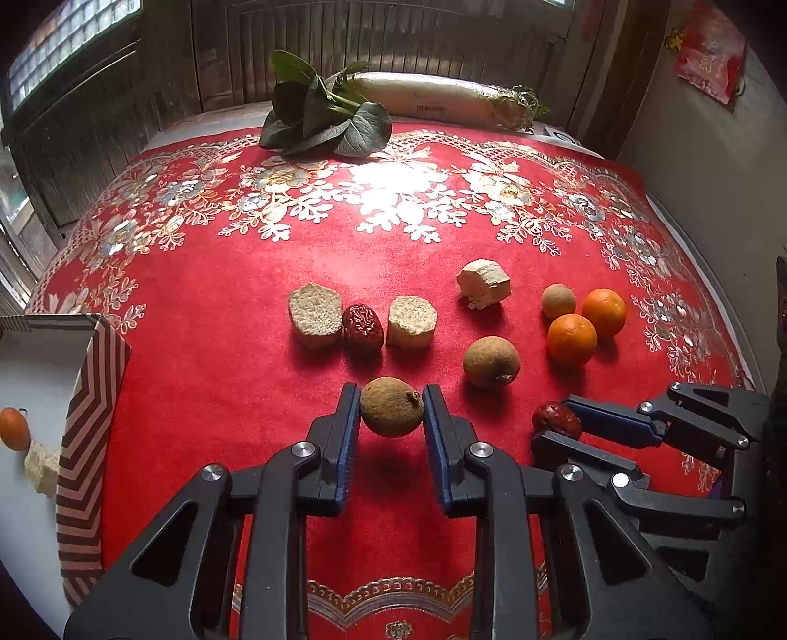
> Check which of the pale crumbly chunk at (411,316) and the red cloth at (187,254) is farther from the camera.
The red cloth
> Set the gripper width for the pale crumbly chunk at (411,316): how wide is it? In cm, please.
2.4 centimetres
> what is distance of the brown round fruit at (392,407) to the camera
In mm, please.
108 millimetres
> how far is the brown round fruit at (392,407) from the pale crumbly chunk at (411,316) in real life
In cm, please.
5.9 centimetres
